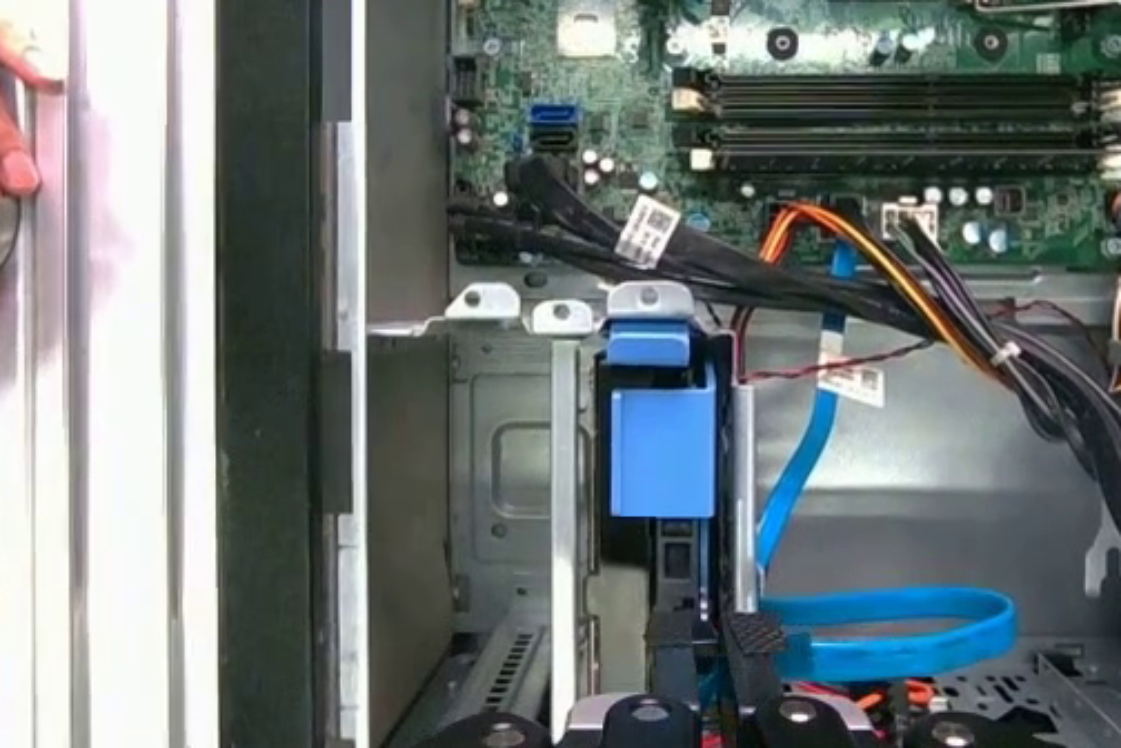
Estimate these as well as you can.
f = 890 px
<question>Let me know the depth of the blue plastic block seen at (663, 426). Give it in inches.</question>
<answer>I'd estimate 7.1in.</answer>
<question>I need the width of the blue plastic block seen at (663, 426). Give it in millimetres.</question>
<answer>About 21mm across.</answer>
